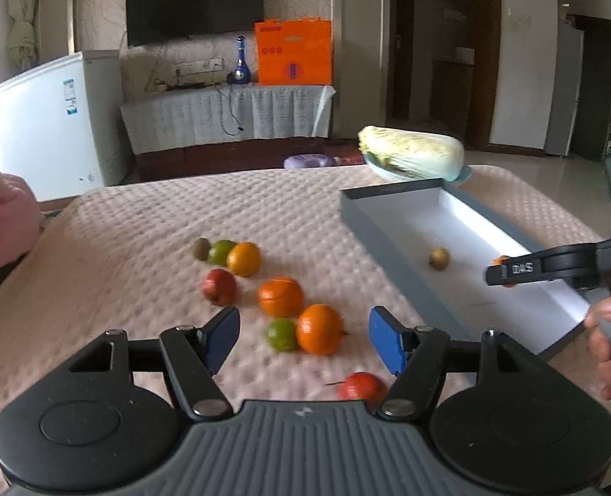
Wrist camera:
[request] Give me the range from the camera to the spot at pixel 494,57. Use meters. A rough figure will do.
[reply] About 1.92 m from the camera.
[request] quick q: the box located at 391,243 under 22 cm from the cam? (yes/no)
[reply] no
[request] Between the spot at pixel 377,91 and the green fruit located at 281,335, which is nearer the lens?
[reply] That's the green fruit located at 281,335.
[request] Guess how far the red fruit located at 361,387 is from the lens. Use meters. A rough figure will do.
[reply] It's roughly 0.19 m from the lens.
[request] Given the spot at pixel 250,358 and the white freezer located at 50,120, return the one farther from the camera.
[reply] The more distant is the white freezer located at 50,120.
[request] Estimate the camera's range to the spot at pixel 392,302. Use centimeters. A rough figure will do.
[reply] The spot at pixel 392,302 sits about 30 cm away.
